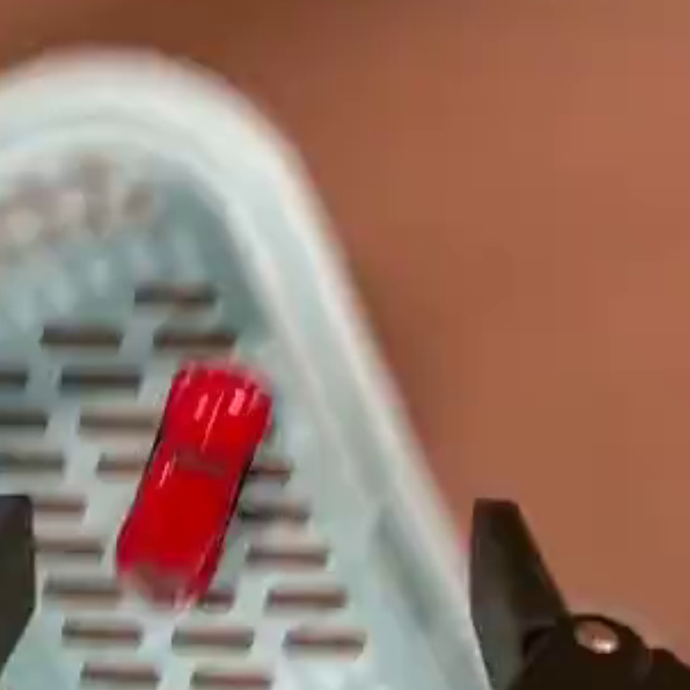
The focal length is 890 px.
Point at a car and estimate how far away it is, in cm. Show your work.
Position in the image: (190, 476)
Endpoints: (144, 466), (239, 499)
Size in the image = sqrt((239 - 144)**2 + (499 - 466)**2) = 101 px
Real size ~ 4.3 cm
Distance = focal length * real size / size in the image = 890 * 4.3 / 101 = 37.9 cm
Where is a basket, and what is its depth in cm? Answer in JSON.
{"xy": [323, 270], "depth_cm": 23.1}
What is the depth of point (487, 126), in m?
0.408
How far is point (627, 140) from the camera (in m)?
0.408
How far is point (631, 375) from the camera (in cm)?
41.1
